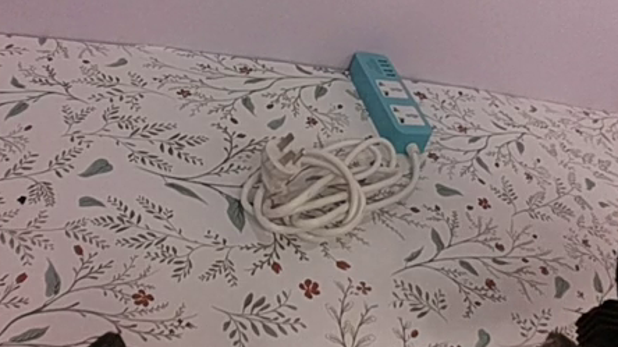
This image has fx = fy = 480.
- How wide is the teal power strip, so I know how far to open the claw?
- 2.2 in
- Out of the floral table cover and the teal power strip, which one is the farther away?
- the teal power strip
